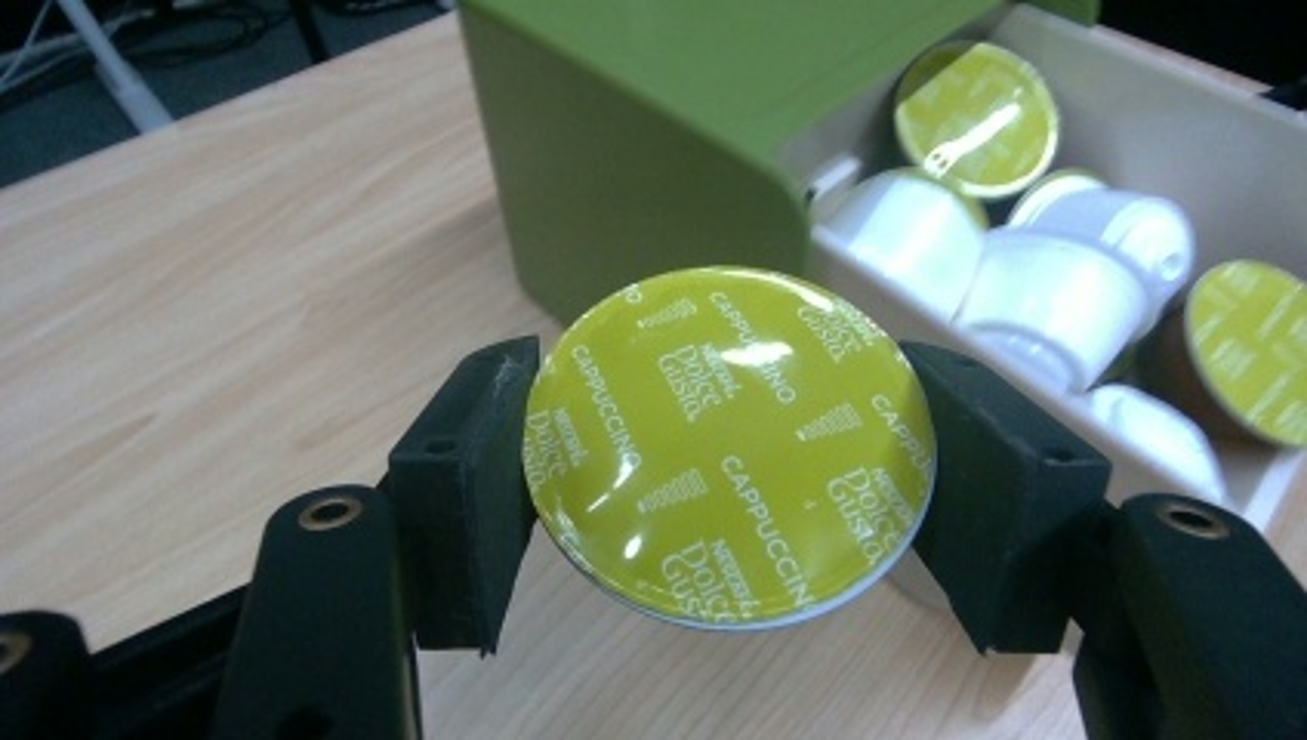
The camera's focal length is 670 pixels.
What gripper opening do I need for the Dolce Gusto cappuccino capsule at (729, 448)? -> 4.9 cm wide.
